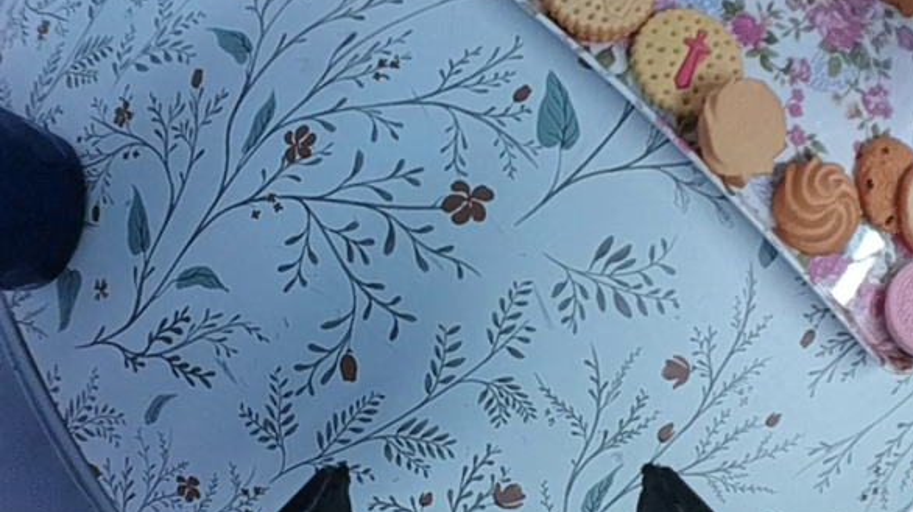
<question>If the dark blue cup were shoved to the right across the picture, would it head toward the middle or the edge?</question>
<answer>the middle</answer>
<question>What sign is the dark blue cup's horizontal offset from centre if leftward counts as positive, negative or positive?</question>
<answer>positive</answer>
